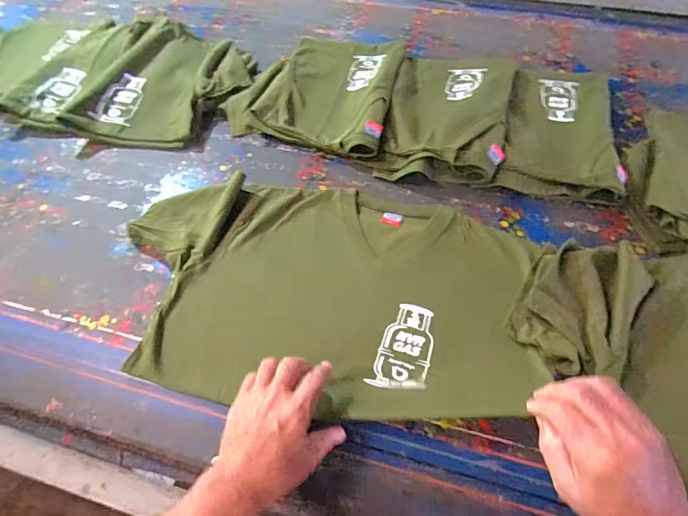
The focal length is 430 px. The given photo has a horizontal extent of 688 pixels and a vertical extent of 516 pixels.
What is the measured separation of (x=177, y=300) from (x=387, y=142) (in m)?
0.441

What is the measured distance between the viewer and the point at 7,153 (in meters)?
0.810

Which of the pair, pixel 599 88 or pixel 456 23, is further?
pixel 456 23

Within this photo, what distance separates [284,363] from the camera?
1.562ft

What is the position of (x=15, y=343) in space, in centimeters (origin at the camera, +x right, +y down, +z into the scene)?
(-45.4, 11.8, 59.2)

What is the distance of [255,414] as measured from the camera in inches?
17.32

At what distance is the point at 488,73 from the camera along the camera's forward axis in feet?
2.794

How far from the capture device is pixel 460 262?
63.4cm

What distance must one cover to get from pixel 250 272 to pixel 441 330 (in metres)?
0.290

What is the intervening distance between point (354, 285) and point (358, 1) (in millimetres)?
832

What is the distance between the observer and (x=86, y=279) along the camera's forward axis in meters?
0.645

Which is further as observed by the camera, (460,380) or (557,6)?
(557,6)

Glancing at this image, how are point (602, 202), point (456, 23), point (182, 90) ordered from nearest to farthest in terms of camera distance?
point (602, 202) < point (182, 90) < point (456, 23)

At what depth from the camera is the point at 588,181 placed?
691 millimetres

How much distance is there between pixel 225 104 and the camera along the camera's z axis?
83.1 centimetres

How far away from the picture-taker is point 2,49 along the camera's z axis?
3.186 feet

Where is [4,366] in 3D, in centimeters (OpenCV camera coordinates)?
(-45.7, 14.5, 57.6)

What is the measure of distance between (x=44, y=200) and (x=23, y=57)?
1.556 feet

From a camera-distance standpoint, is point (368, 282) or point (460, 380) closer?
point (460, 380)

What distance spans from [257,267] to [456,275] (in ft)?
0.970

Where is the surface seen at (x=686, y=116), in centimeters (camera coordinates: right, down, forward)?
(65.1, -27.0, 81.3)

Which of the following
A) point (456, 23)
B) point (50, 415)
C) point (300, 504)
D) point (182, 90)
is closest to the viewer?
point (300, 504)

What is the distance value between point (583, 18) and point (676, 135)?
1.441 ft
